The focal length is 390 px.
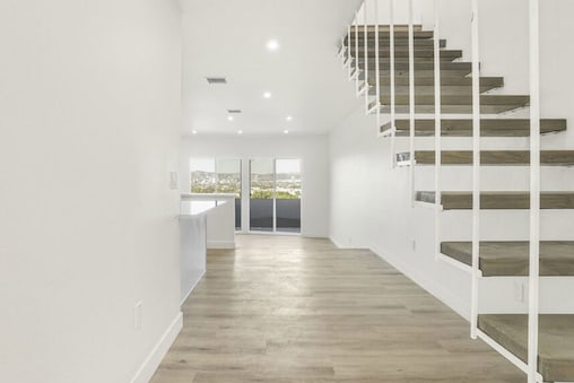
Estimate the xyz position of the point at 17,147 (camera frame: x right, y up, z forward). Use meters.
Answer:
(-0.79, 0.13, 1.10)

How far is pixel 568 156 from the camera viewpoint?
6.42 feet

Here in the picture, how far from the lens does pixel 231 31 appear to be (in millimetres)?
3385

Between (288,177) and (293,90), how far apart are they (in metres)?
5.44

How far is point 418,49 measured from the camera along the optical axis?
365 cm

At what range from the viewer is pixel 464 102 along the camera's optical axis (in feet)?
8.53

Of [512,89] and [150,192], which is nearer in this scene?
[150,192]

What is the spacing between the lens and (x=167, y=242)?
8.67 ft

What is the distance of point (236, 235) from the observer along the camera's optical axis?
10490 mm

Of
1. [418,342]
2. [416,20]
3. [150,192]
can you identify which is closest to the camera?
[150,192]

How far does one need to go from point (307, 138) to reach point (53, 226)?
973 centimetres

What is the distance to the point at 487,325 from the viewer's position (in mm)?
1498

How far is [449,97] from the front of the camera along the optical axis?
2.59m

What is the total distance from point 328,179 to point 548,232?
846 cm

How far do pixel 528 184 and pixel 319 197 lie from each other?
27.1ft

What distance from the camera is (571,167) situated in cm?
220

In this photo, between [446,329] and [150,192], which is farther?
[446,329]

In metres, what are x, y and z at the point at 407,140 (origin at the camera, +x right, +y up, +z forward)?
(1.55, 0.66, 5.05)

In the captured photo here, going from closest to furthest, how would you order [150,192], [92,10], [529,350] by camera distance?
1. [529,350]
2. [92,10]
3. [150,192]

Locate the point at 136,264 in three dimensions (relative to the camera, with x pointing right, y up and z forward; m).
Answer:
(-0.81, -0.39, 2.06)

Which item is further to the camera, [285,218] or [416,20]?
[285,218]

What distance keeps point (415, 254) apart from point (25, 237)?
418 cm

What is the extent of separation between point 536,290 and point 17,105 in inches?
64.7
